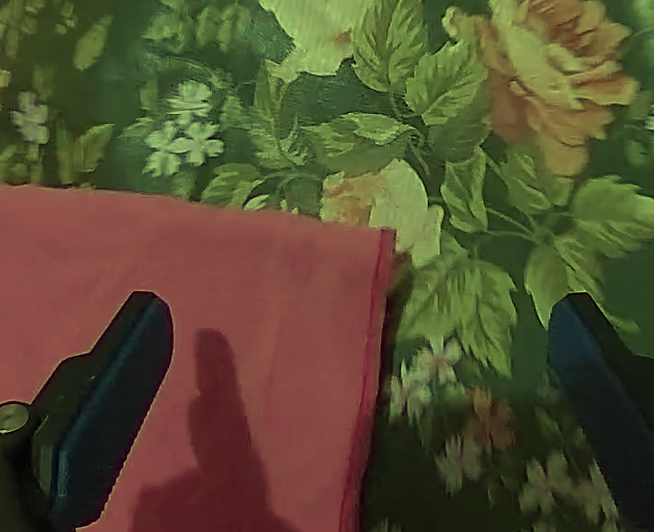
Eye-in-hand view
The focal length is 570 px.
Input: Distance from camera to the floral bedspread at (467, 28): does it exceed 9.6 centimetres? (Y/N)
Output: Y
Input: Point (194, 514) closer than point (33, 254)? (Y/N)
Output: Y
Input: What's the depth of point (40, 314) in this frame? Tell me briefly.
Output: About 15.4 centimetres.
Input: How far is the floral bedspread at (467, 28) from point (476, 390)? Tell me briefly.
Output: I'd say 10.4 centimetres.
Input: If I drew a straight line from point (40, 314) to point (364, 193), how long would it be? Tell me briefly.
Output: Close to 10.2 centimetres.
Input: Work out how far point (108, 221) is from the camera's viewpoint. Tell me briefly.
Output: 15.4 centimetres, roughly.
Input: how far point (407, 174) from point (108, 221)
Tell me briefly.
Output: About 8.6 centimetres.
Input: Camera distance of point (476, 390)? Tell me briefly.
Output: About 14.6 centimetres from the camera.
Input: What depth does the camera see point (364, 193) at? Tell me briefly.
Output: Its depth is about 15.7 centimetres.
